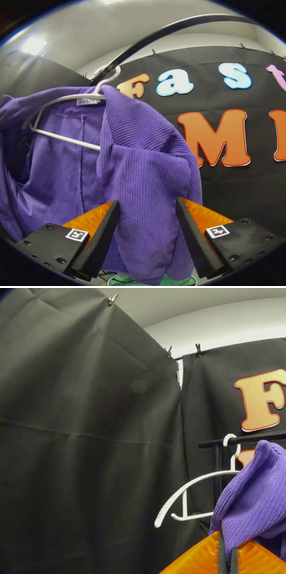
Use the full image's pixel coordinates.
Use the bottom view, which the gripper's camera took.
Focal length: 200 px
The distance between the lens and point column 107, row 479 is 565mm.
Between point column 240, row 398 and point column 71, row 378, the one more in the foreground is point column 71, row 378.
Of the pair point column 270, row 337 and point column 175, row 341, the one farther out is point column 175, row 341.
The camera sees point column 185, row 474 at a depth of 860mm.
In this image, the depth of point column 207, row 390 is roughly 927mm.
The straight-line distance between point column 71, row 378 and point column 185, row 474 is 665mm.
